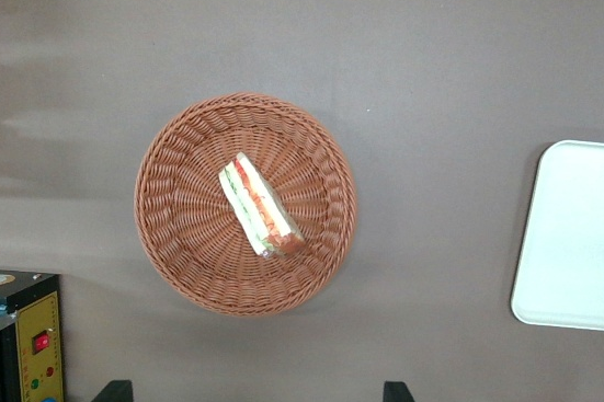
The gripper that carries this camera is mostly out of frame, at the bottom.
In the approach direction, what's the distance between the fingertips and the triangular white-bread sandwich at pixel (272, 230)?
34.6 centimeters

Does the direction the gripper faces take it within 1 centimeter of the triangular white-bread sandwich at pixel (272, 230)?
no

